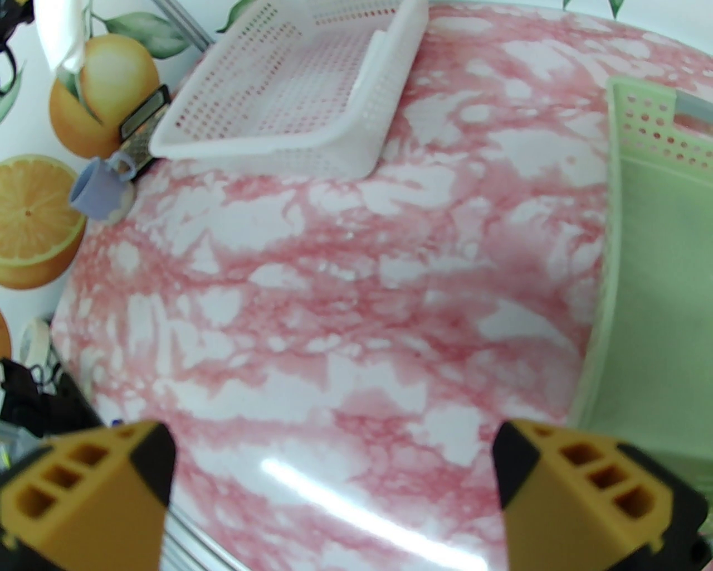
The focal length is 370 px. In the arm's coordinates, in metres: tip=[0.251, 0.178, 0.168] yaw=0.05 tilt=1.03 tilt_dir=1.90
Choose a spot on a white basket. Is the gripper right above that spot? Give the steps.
White basket: pixel (250, 151)
Where the gripper would land: (442, 445)
Gap right in the picture ≈ -0.092 m
Gap up in the picture ≈ 0.199 m
Picture right, in the arm's axes = (cos(yaw), sin(yaw)) = (cos(0.05), sin(0.05)) = (0.999, 0.050)
Picture up, in the arm's axes = (-sin(yaw), cos(yaw)) = (-0.050, 0.999)
Move = gap right × picture right + gap up × picture up = -0.092 × (0.999, 0.050) + 0.199 × (-0.050, 0.999) = (-0.102, 0.194) m
Target = tip + move = (0.251, 0.178) + (-0.102, 0.194) = (0.149, 0.372) m
Length of the move = √((-0.102)² + 0.194²) = 0.219 m
Lined up (within 0.02 m)? 0.219 ≥ 0.02, so no
